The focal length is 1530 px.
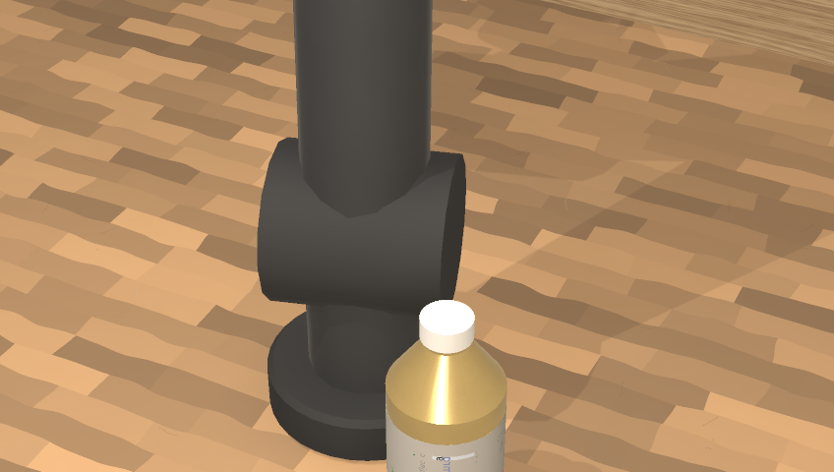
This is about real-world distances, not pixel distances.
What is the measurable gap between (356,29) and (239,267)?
0.35 meters

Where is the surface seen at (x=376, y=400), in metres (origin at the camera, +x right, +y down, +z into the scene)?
(-0.025, 0.103, 0.956)

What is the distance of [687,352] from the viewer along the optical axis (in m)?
1.04

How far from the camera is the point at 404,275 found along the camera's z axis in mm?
885

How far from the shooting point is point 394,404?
845 millimetres

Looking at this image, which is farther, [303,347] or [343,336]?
[303,347]

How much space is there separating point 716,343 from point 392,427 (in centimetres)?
29.5

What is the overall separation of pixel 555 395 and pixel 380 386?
126 mm

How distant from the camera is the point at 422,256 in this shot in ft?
2.88

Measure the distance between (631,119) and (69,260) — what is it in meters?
0.48

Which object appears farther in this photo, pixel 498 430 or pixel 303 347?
pixel 303 347

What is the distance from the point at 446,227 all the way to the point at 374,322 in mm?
82

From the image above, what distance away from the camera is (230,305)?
108.8cm

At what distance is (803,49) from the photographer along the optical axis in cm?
280.3

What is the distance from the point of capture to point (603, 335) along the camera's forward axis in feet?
3.48

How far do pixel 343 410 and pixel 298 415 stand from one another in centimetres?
3.0

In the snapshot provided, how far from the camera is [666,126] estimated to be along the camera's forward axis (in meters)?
1.28

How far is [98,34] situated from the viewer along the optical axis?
140.6cm

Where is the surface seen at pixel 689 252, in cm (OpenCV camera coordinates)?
(20.2, 1.2, 113.7)

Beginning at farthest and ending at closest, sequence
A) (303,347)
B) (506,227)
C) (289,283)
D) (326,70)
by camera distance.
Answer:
(506,227), (303,347), (289,283), (326,70)

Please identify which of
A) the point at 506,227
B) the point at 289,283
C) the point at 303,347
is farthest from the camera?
the point at 506,227

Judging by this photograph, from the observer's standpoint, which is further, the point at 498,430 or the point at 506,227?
the point at 506,227

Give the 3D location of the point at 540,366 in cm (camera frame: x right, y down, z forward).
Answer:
(8.3, 8.8, 103.4)
